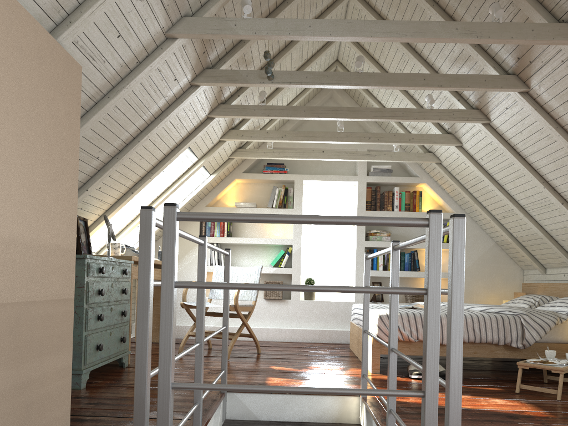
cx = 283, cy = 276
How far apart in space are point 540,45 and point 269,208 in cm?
317

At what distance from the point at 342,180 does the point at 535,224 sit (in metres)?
2.00

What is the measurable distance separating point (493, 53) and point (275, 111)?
1.51 m

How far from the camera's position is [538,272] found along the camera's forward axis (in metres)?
4.97

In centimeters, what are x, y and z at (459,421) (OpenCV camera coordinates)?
(44, 37, 123)

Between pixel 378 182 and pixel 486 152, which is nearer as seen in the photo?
pixel 486 152

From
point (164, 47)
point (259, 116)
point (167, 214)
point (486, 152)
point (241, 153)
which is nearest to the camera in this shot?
point (167, 214)

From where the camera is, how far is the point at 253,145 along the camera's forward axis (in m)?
5.15

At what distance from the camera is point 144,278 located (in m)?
1.26

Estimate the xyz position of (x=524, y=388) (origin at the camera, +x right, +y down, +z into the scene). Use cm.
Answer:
(147, 68, 298)

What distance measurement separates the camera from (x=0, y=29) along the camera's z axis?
1526 millimetres

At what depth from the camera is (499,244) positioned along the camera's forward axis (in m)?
5.29

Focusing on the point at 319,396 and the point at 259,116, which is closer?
the point at 319,396

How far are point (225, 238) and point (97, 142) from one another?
262 cm

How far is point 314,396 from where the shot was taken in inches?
114

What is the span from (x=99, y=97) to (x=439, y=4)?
2.16m

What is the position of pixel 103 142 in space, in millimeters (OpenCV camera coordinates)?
(-1062, -789, 2870)

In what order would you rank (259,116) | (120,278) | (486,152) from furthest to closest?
1. (486,152)
2. (259,116)
3. (120,278)

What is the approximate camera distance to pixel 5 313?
1.59 meters

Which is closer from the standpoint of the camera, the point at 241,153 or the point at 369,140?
the point at 369,140

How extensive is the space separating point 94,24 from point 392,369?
1.90m

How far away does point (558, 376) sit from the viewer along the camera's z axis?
3.59 metres

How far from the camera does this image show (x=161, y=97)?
294 centimetres
